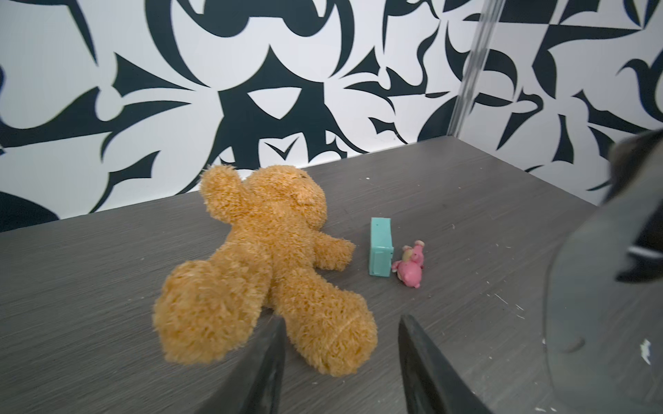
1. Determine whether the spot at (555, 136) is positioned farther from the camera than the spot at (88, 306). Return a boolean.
True
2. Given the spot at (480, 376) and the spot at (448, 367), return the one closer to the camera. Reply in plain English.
Looks like the spot at (448, 367).
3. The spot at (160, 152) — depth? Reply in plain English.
It's 47.3 centimeters away.
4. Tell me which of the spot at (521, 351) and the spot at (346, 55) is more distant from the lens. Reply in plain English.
The spot at (346, 55) is the more distant one.
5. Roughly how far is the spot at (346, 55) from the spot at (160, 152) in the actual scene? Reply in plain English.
They're about 45.3 centimeters apart.
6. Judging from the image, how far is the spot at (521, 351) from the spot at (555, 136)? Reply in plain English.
55.0 centimeters or so.
